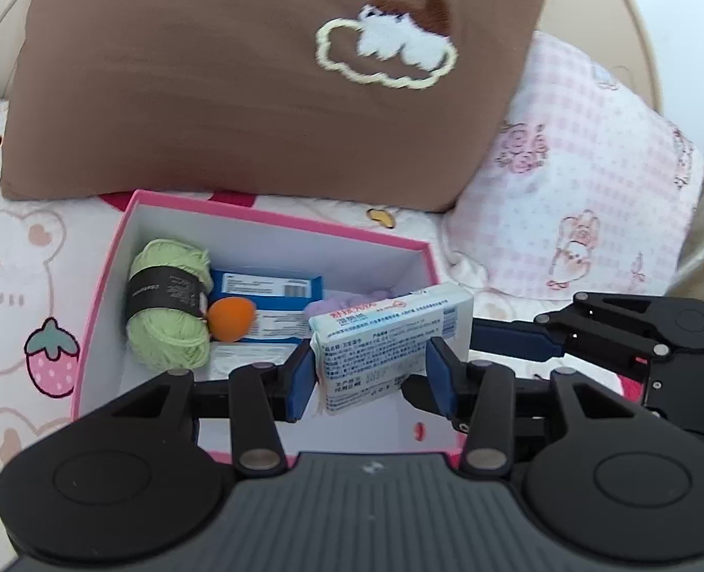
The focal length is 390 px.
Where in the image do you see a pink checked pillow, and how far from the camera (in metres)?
(590, 187), 0.493 metres

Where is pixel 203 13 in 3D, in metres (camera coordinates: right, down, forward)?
(-0.153, -0.266, 0.292)

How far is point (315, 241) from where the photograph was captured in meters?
0.359

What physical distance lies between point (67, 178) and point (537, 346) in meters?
0.461

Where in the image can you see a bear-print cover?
[16,259]

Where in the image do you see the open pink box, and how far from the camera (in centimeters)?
(109, 270), 25.4 centimeters

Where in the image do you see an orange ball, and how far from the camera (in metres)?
(231,319), 0.329 metres

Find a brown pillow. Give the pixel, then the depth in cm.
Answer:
(213, 68), 32.2 cm

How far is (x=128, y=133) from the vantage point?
0.328m

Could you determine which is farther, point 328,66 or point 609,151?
point 609,151

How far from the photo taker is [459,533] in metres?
0.045

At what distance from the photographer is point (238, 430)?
70mm

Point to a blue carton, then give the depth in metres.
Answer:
(269, 290), 0.380 metres

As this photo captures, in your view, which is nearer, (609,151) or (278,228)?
(278,228)

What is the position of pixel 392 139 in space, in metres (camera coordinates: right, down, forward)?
(0.047, -0.169, 0.424)

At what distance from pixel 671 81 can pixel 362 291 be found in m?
0.713

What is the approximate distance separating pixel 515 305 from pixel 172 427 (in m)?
0.536

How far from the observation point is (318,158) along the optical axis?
1.388 ft

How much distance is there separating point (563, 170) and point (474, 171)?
0.436 feet

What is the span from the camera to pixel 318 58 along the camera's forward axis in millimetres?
345

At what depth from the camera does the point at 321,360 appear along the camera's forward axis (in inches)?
5.58

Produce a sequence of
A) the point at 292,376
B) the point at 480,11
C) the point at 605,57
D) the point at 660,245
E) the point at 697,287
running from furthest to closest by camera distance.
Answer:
the point at 697,287
the point at 660,245
the point at 605,57
the point at 480,11
the point at 292,376

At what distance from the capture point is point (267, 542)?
44 mm
